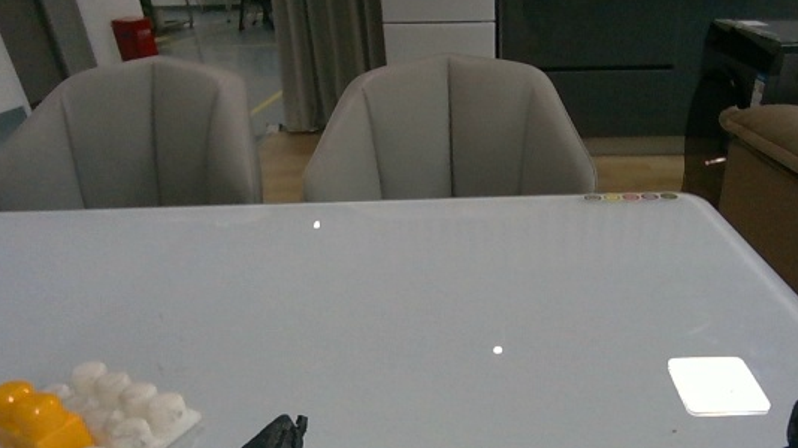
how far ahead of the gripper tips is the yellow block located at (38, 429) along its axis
22.1 centimeters
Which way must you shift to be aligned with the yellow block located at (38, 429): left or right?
Left
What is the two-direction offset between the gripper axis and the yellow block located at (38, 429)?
30.2 centimeters to the left, then 21.5 centimeters down
